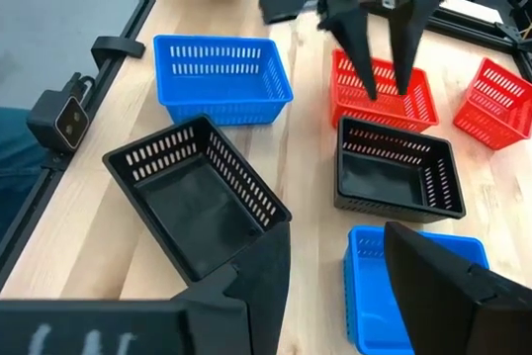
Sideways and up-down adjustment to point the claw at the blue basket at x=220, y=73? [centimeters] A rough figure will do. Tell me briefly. It needs 13 cm to the left and 4 cm up.
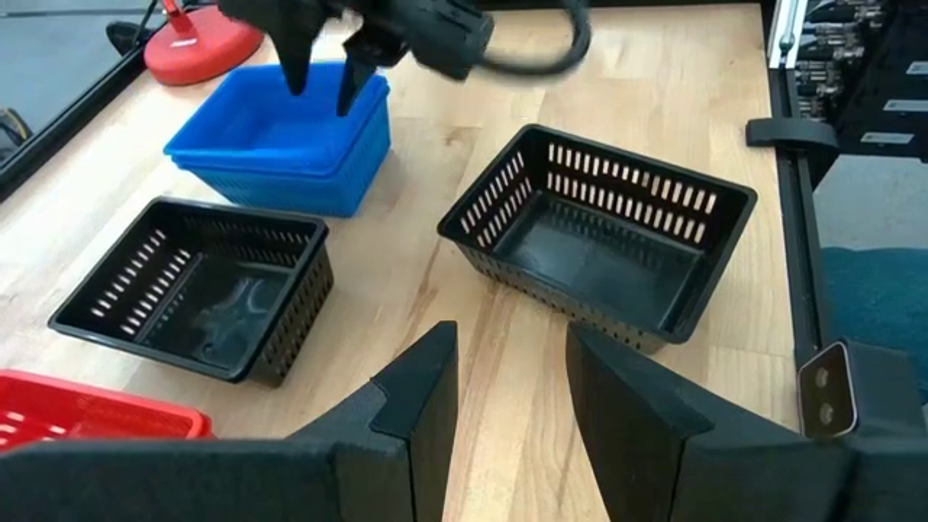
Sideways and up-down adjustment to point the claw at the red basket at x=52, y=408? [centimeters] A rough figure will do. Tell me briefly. It needs 25 cm to the left and 11 cm down.
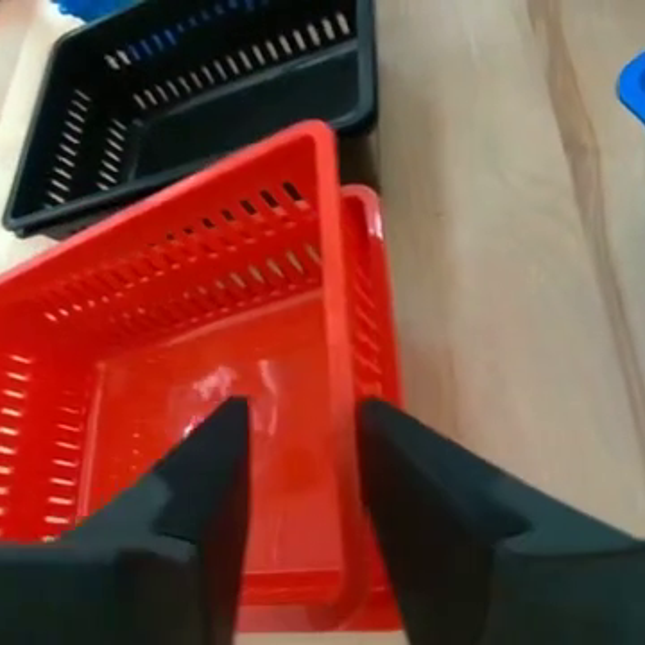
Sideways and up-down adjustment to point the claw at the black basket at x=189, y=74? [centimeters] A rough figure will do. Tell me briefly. It needs 4 cm to the left and 8 cm up.
